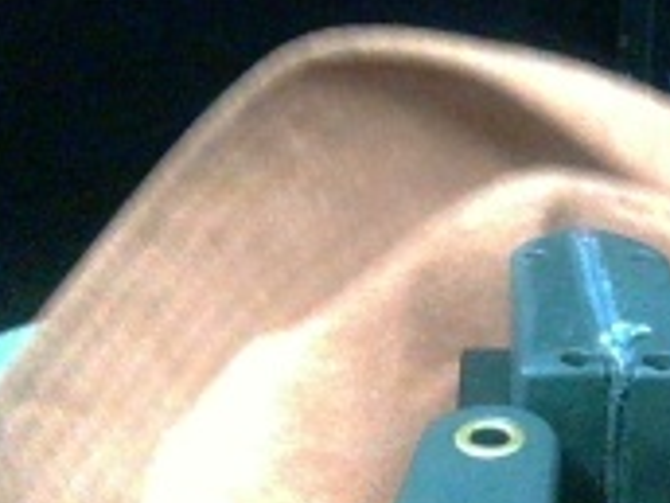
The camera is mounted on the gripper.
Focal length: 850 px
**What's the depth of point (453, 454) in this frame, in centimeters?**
7.2 centimeters

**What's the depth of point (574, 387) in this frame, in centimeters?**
8.0 centimeters

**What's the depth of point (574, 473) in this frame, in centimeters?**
8.1 centimeters

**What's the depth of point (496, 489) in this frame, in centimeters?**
6.6 centimeters

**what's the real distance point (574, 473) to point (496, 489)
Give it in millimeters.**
18 millimeters

